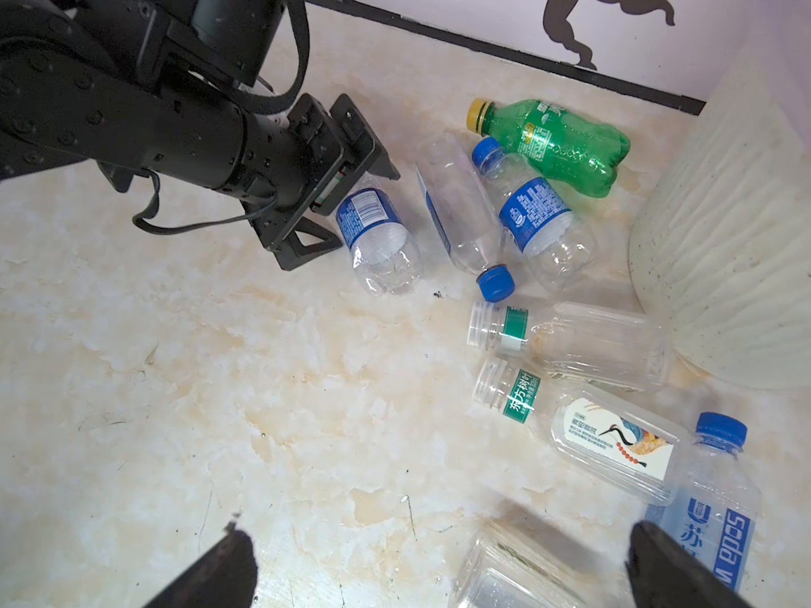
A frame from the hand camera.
Q1. If the image is rotated 180 degrees, which side of the blue cap at (x=717, y=425) does the green bottle at (x=576, y=151) end up on: left or right?
A1. right

Q2. If a tool sits on the right side of the green bottle at (x=576, y=151) in the camera's view and pushes it sideways, will the green bottle at (x=576, y=151) move away from the gripper?
A2. no

Q3. Sorting the green bottle at (x=576, y=151) and the blue cap at (x=717, y=425) by pixel row counted from the top, largest first, which ends up first in the list: the green bottle at (x=576, y=151) or the blue cap at (x=717, y=425)?
A3. the blue cap

